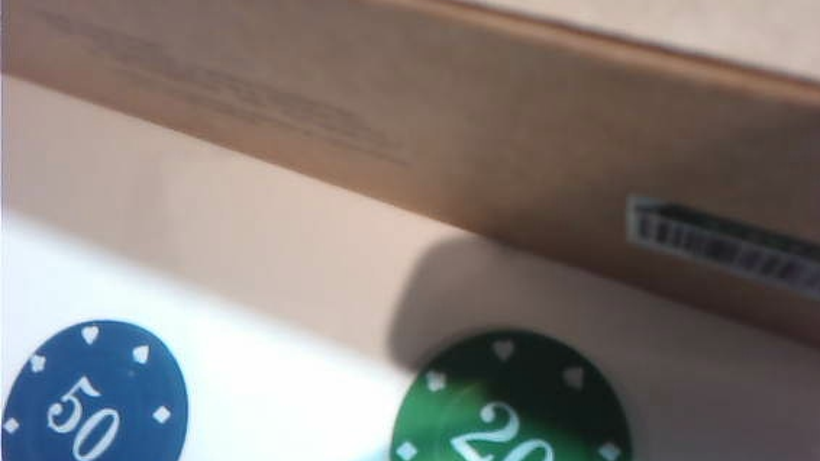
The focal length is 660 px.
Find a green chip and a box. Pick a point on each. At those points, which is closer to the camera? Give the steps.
Green chip: pixel (510, 450), depth ≈ 10.5 cm
Box: pixel (594, 151), depth ≈ 6.2 cm
Comparison: 6.2 < 10.5
Closer: box
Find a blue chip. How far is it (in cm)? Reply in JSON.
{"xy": [94, 416], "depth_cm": 12.2}
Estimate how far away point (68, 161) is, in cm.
13.6
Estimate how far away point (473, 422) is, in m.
0.107
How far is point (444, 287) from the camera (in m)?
0.113
